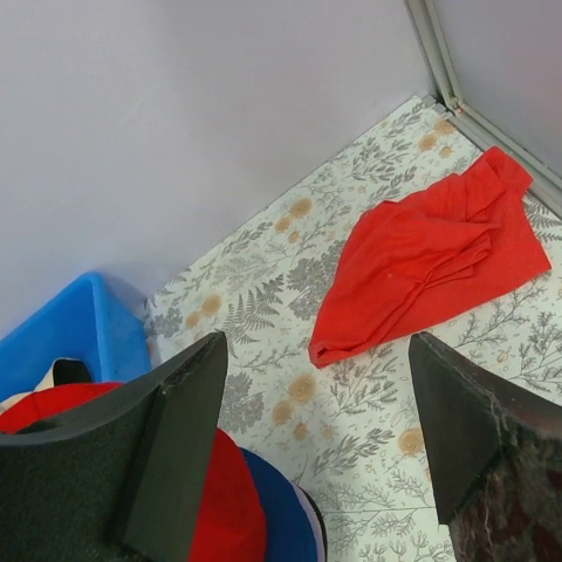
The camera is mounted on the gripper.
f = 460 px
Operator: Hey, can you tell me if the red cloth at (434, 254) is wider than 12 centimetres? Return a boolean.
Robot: True
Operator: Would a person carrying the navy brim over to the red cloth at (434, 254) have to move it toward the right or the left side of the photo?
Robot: right
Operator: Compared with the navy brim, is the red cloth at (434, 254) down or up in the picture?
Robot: up
